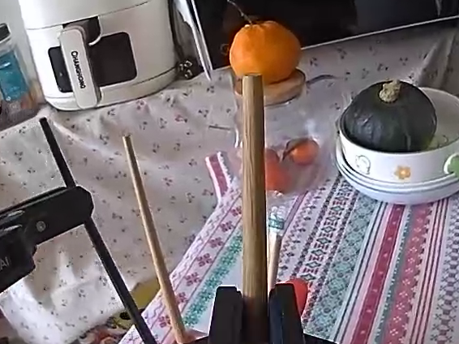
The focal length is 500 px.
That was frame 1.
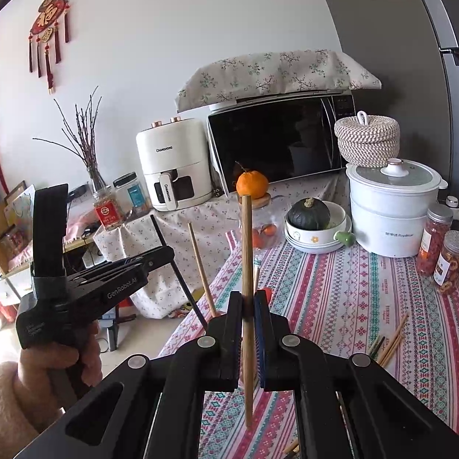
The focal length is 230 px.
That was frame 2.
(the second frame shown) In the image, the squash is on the right.
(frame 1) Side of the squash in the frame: right.
